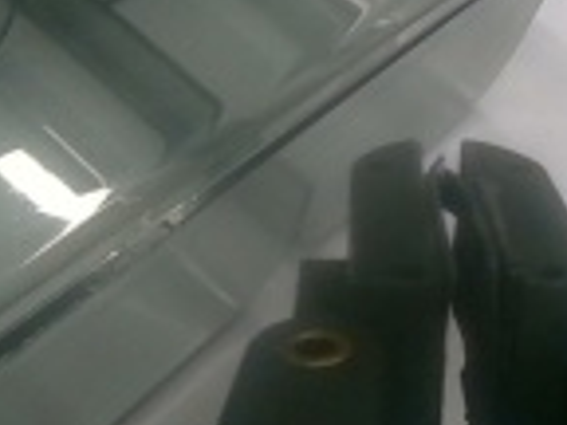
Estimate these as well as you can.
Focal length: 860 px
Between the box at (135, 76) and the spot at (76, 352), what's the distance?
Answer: It's about 7.3 cm.
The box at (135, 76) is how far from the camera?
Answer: About 15.1 cm.
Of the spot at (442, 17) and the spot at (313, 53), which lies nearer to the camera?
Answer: It looks like the spot at (442, 17) is nearer.
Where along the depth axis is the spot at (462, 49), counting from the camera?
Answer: Maybe 12.5 cm.
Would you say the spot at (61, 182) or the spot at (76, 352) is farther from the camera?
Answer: The more distant is the spot at (61, 182).
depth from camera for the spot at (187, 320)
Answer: 11.6 cm from the camera.
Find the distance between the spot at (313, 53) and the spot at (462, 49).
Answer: I get 4.1 cm.
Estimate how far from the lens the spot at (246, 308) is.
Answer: Around 13.0 cm.
